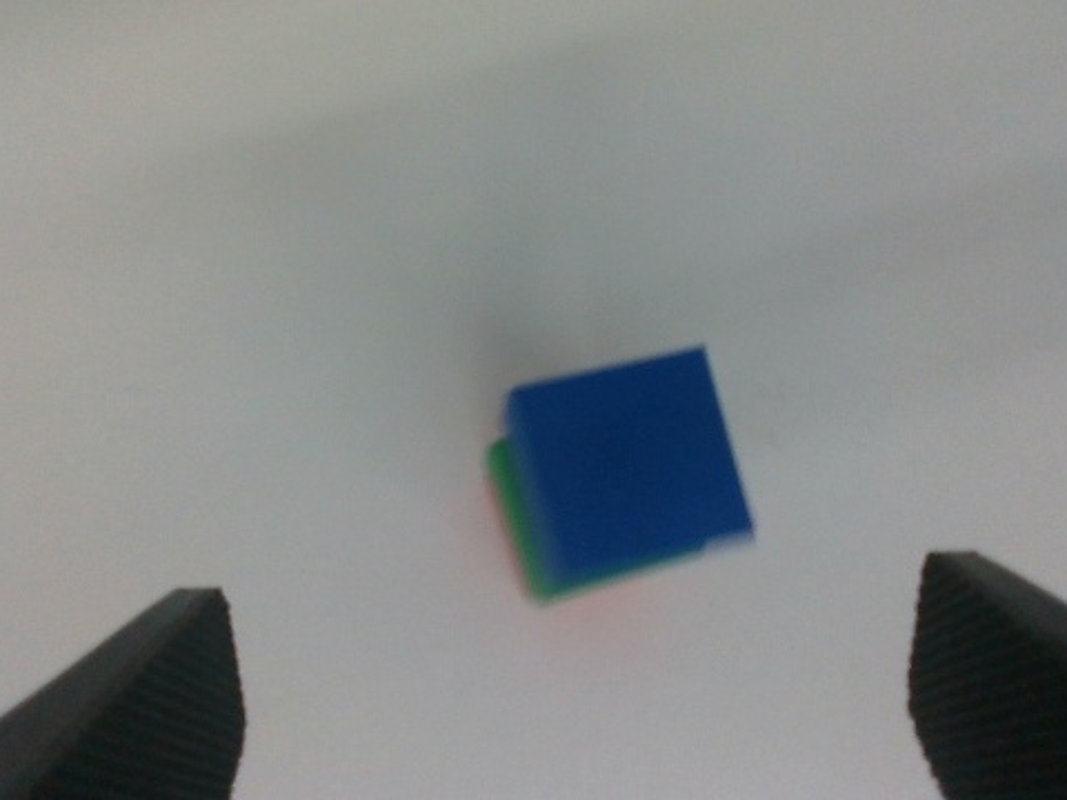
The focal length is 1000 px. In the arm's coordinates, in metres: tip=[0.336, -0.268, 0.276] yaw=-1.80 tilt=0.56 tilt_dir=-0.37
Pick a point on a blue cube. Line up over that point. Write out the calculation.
Blue cube: at (612, 456)
Where the gripper would land: (493, 601)
Offset right in the image ≈ 0.026 m
Offset up in the image ≈ 0.038 m
Image right, in the arm's axes = (cos(yaw), sin(yaw)) = (cos(-1.80), sin(-1.80)) = (-0.227, -0.974)
Image up, in the arm's axes = (-sin(yaw), cos(yaw)) = (0.974, -0.227)
Move = offset right × image right + offset up × image up = 0.026 × (-0.227, -0.974) + 0.038 × (0.974, -0.227) = (0.031, -0.034) m
Goal = tip + move = (0.336, -0.268) + (0.031, -0.034) = (0.367, -0.302) m
Distance to move = √(0.031² + (-0.034)²) = 0.046 m
Lined up before the move (within 0.02 m)? 0.046 ≥ 0.02, so no
